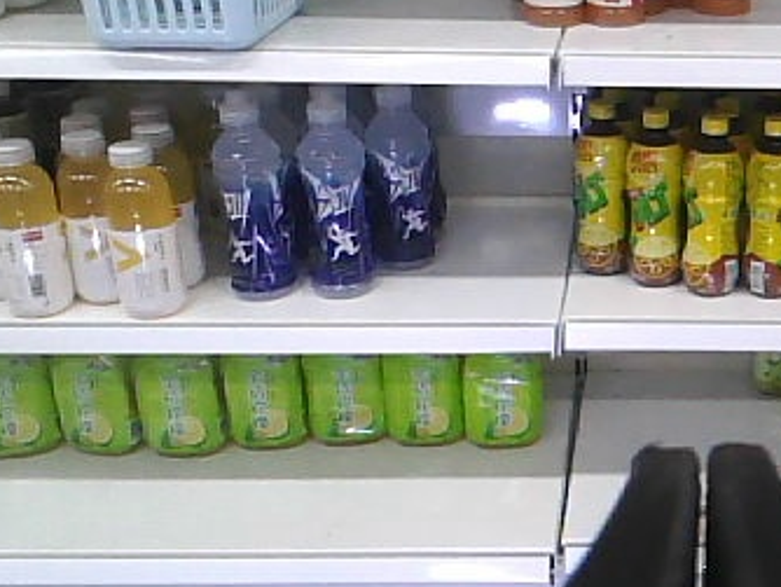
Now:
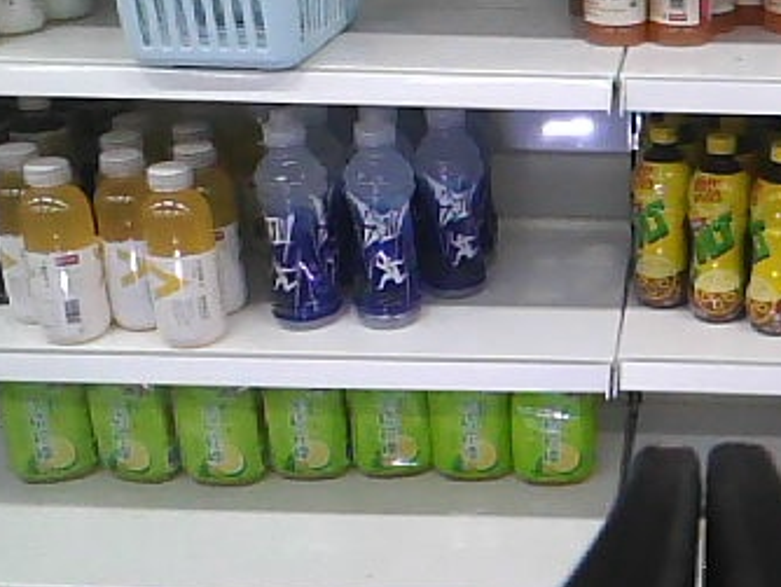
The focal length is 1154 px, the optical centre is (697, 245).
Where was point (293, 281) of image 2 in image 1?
[250, 254]
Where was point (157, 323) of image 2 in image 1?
[120, 296]
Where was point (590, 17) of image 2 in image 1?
[529, 0]
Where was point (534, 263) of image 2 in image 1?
[481, 236]
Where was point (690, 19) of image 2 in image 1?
[624, 1]
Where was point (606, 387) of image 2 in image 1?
[552, 346]
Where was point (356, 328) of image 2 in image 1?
[312, 298]
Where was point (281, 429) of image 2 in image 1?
[240, 400]
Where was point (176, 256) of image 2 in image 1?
[137, 230]
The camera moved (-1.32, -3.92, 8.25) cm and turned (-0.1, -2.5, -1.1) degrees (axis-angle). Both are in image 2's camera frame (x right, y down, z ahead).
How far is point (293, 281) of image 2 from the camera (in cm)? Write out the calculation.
Same point in image 1: (250, 254)
Lens distortion: small
Corrected for the turn = (250, 254) rotated by (0.1, 2.5, 1.1) degrees = (307, 244)
Shift in y = 244 - 281 = -37 px
Pixels from centre = 244 - 245 = -1 px
Depth = (focal length × move down - pixels from centre × move ahead) / shift = (1154 × (-3.92) - (-1) × 8.25) / (-37) = (-4523.68 - (-8.25)) / (-37) = -4515.43 / (-37) = 122.0 cm
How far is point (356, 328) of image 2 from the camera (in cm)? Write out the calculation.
Same point in image 1: (312, 298)
Lens distortion: small
Corrected for the turn = (312, 298) rotated by (0.1, 2.5, 1.1) degrees = (366, 288)
Shift in y = 288 - 328 = -40 px
Pixels from centre = 288 - 245 = 43 px
Depth = (focal length × move down - pixels from centre × move ahead) / shift = (1154 × (-3.92) - 43 × 8.25) / (-40) = (-4523.68 - 354.75) / (-40) = -4878.43 / (-40) = 122.0 cm
